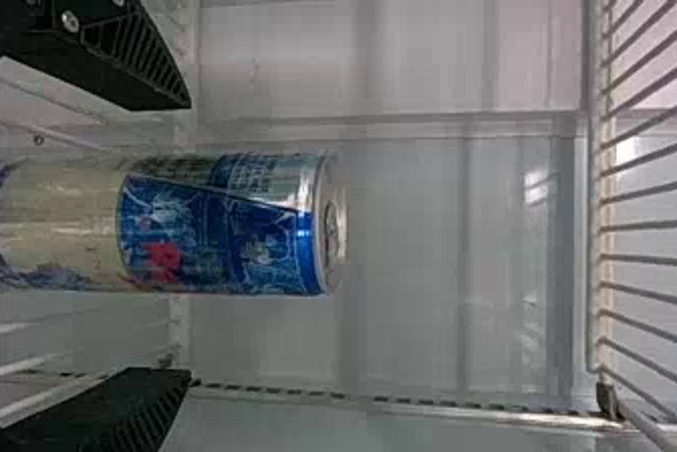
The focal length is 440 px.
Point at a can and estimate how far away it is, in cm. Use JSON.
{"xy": [222, 224], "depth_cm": 14.0}
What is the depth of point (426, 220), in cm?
30.7
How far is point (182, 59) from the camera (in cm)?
30.8
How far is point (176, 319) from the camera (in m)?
0.31
